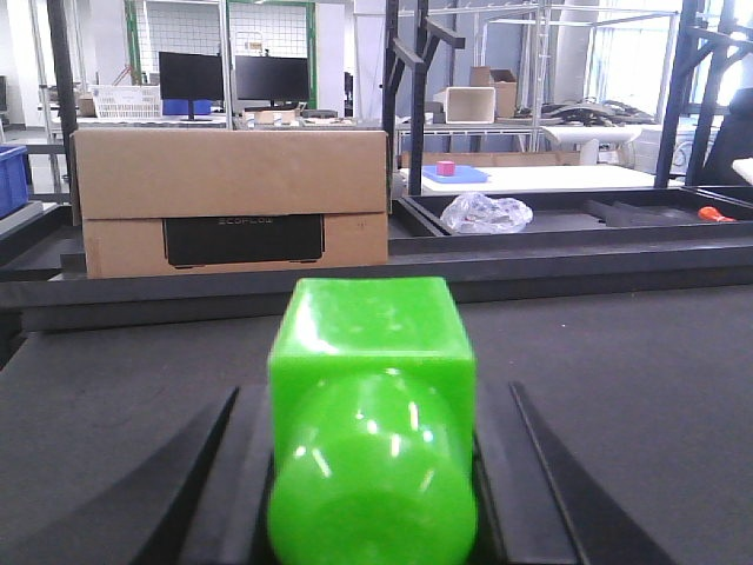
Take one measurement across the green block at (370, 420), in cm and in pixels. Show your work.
True size ≈ 3.0 cm
Opposite edges: (272, 420), (474, 420)
Size in the image = 474 − 272 = 202 px
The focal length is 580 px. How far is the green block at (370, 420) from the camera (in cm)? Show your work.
Depth = focal length × true size / size in the image = 580 × 3.0 / 202 = 8.6 cm
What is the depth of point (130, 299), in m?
0.853
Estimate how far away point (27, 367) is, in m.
0.766
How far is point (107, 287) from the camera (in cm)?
84.1
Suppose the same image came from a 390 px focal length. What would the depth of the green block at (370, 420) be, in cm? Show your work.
Depth = focal length × true size / size in the image = 390 × 3.0 / 202 = 5.8 cm
